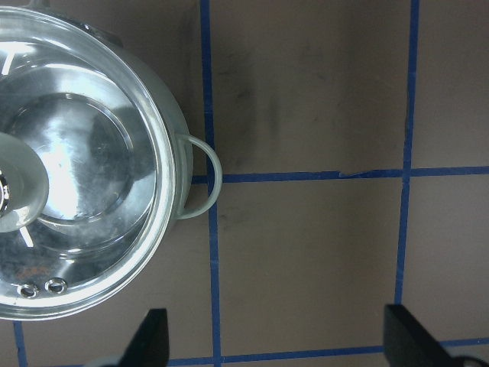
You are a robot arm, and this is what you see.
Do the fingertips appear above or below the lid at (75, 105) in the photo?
Below.
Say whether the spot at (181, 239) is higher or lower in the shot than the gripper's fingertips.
Higher.
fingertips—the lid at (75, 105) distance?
About 293 millimeters.
